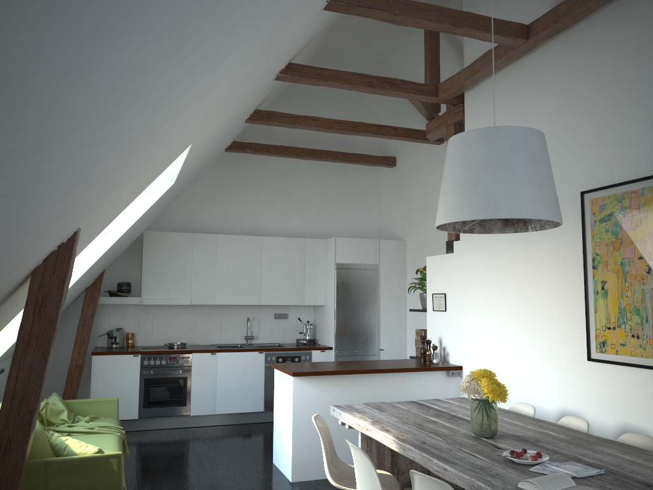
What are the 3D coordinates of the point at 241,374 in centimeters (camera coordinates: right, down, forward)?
(-105, 160, 696)

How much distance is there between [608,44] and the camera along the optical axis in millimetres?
3871

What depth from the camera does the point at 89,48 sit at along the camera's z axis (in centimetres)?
111

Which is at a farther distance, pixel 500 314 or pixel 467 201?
pixel 500 314

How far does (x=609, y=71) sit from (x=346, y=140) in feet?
16.3

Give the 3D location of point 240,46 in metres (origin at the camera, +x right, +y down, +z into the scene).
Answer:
(-0.37, -0.86, 2.45)

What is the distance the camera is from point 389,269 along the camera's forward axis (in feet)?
25.5

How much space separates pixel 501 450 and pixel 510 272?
7.07 ft

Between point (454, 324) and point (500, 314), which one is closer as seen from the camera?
point (500, 314)

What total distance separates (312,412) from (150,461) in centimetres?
172

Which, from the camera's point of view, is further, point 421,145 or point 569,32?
point 421,145

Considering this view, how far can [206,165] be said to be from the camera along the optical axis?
7126 millimetres

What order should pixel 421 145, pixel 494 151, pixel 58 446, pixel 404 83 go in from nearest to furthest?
pixel 494 151, pixel 58 446, pixel 404 83, pixel 421 145

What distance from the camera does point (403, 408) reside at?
3.96 m

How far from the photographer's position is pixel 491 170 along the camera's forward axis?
2.96 meters

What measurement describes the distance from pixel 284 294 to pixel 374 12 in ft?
14.4

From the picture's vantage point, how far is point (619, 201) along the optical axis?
3692mm

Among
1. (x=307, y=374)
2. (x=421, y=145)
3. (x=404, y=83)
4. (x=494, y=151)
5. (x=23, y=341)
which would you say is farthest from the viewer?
(x=421, y=145)

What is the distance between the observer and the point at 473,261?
5.26 meters

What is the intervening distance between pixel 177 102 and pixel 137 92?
63 cm

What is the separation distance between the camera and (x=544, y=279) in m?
4.37

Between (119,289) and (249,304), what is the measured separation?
5.30 ft

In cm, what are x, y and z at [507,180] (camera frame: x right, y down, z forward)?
(94, -34, 293)
